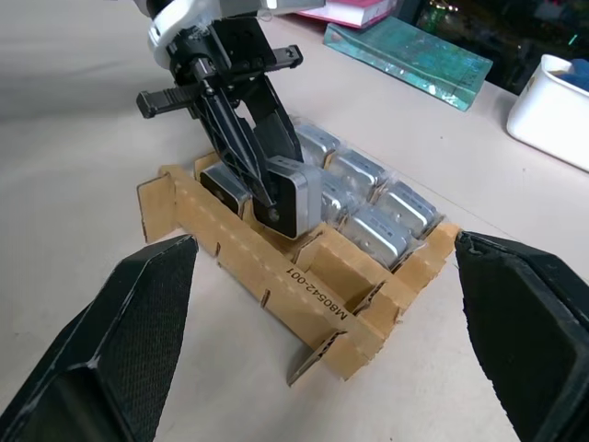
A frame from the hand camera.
Prompt: Guess how far the spot at pixel (145, 407) is from the lens. I need it in centimeters.
Response: 6.8

Prompt: Guess how far the spot at pixel (516, 335) is from the lens. I need it in centimeters.
Response: 7.0

Prompt: Guess how far the spot at pixel (216, 138) is from the lens. I need it in centimeters.
Response: 20.5

Prompt: Guess how far the spot at pixel (404, 306) is from the lens. I need it in centimeters.
Response: 21.9

